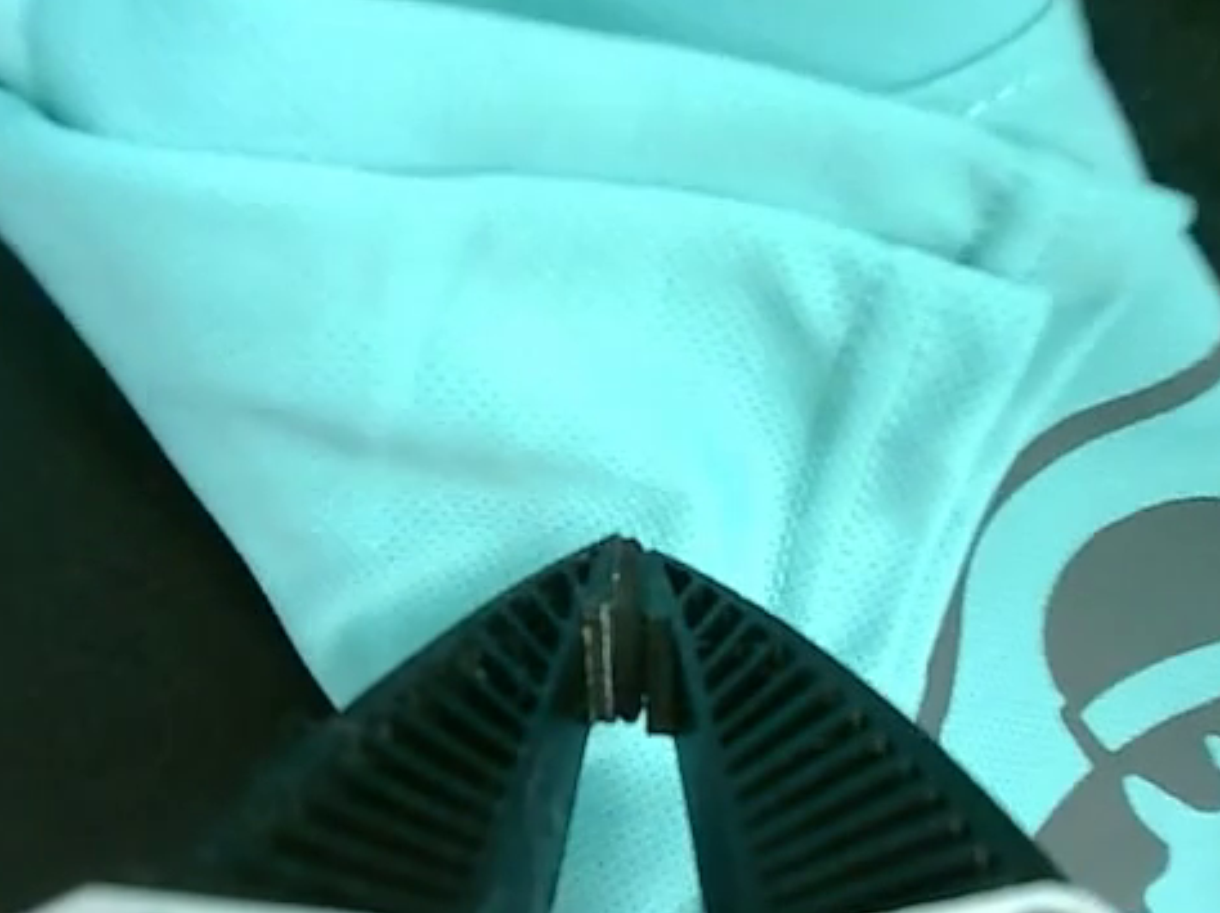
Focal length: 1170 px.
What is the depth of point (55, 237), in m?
0.130
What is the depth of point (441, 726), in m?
0.101
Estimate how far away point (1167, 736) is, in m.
0.160
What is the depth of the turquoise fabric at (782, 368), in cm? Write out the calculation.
True span ≈ 12.1 cm
Edge pixels: (269, 598), (1176, 193)
Span in pixels = √((1176 - 269)² + (598 - 193)²) = 993 px
Depth = focal length · true span / span in pixels = 1170 · 12.1 / 993 = 14.3 cm
